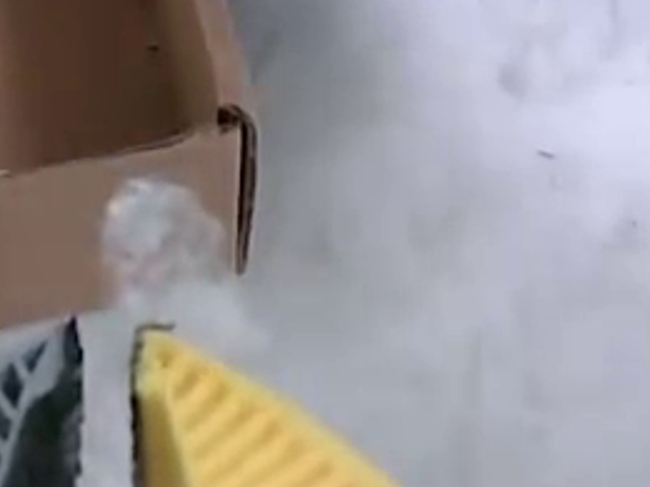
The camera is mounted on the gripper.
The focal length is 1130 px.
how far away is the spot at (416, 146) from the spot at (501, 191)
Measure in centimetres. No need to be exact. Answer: 2 centimetres
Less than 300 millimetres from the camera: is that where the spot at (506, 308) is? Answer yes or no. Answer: Yes
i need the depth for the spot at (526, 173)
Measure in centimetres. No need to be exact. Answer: 24 centimetres
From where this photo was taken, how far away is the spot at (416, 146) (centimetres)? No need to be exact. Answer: 23 centimetres
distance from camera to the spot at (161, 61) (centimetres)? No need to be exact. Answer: 23 centimetres
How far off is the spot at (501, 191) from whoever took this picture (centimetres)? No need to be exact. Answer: 23 centimetres
